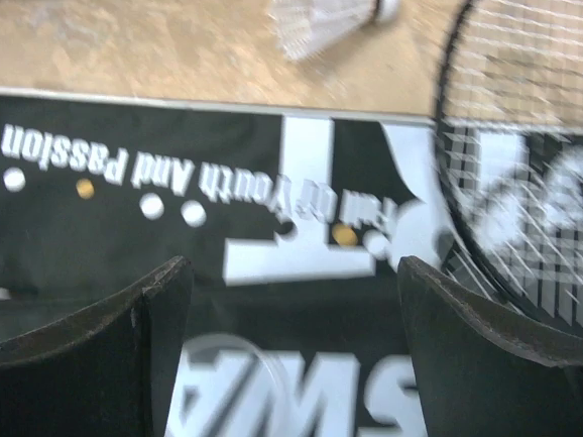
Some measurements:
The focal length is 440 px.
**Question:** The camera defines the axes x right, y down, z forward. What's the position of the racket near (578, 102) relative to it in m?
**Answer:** 0.184, -0.078, 0.286

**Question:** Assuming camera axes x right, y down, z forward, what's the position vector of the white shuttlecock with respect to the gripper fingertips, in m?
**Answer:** 0.018, -0.140, 0.099

